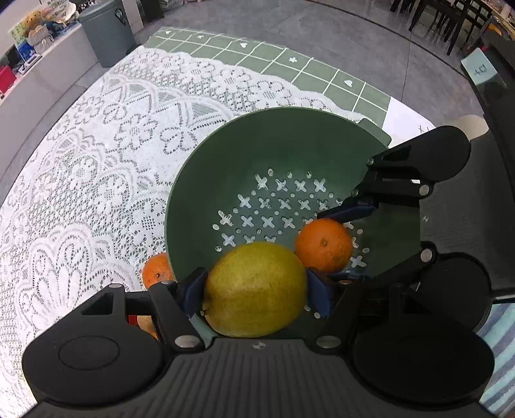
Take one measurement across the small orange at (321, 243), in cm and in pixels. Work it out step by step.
True size ≈ 4.5 cm
Edge pixels: (296, 237), (352, 252)
Apparent size = √((352 − 296)² + (252 − 237)²) = 58 px
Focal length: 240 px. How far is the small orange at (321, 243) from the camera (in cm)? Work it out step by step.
Distance from the camera = focal length × true size ÷ apparent size = 240 × 4.5 ÷ 58 = 18.6 cm
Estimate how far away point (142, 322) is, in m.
0.182
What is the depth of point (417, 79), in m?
0.962
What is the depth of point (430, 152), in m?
0.119
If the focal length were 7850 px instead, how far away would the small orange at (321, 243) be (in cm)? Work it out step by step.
Distance from the camera = focal length × true size ÷ apparent size = 7850 × 4.5 ÷ 58 = 609.1 cm
